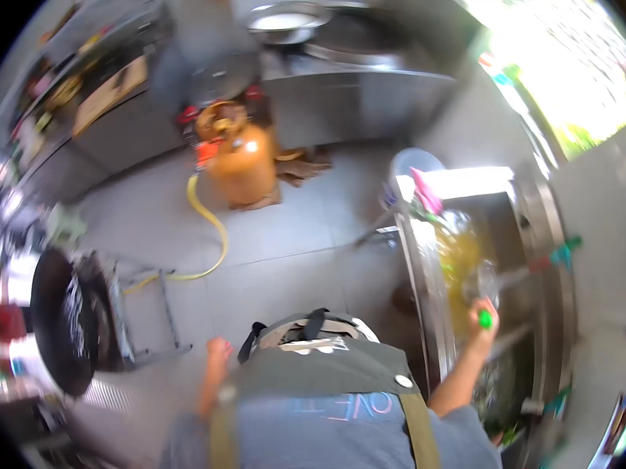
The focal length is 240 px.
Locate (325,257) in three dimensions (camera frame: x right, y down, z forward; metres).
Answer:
(0.071, 0.128, 1.333)

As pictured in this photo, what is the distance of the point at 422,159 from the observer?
1.109m

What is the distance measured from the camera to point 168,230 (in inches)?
49.31

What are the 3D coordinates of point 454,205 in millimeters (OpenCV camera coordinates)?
(516, -110, 764)

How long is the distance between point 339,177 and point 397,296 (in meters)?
0.813

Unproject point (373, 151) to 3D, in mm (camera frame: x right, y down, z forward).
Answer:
(460, -643, 1725)

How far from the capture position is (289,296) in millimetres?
1287

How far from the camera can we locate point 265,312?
127.1cm

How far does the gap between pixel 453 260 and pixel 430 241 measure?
0.243 meters

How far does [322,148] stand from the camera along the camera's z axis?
4.685 ft

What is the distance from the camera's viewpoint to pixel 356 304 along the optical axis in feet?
4.240

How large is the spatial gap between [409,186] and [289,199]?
877 mm

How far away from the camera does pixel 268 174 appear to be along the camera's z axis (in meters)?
1.253

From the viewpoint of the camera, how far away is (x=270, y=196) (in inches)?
52.67

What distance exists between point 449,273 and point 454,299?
10.7 centimetres

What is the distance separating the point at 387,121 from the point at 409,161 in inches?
24.28

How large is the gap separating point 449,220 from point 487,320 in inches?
20.35

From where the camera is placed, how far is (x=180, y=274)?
4.137 ft
